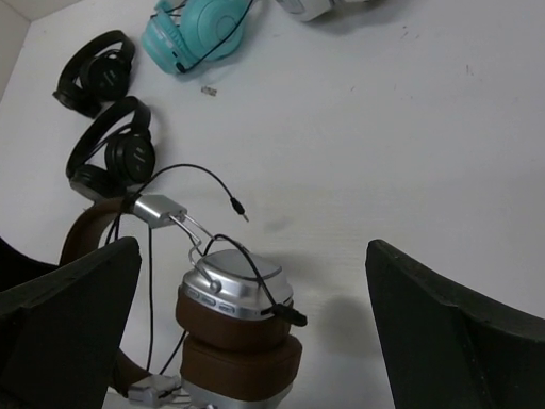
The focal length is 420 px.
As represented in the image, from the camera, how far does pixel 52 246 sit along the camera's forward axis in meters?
0.596

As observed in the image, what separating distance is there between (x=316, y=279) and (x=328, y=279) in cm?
1.2

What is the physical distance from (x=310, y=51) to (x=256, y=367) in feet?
1.248

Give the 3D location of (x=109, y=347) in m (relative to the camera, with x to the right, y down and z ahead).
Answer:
(-0.048, 0.042, 0.123)

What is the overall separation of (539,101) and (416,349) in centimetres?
35.6

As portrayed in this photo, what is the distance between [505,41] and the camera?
39.9 centimetres

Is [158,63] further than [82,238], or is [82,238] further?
[158,63]

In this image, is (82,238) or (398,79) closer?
(82,238)

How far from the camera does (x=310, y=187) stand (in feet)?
1.441

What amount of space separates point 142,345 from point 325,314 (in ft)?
0.714

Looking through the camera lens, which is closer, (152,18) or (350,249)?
(350,249)

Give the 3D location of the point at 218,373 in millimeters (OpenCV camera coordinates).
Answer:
(-34, 106, 264)

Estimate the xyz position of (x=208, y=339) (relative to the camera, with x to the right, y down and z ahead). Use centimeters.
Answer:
(-4.1, 8.6, 26.7)

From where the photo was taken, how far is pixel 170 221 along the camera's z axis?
299mm

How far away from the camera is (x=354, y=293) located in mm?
381

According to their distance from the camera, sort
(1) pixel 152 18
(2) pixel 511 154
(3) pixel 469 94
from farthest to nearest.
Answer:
(1) pixel 152 18 > (3) pixel 469 94 > (2) pixel 511 154

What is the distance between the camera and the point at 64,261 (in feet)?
1.116

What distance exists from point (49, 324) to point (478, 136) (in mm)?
384

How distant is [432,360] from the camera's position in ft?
0.297

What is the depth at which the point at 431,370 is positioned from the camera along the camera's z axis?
91 millimetres

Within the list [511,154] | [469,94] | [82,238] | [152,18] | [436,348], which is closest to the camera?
[436,348]

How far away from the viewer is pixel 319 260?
407mm

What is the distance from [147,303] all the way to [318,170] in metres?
0.248
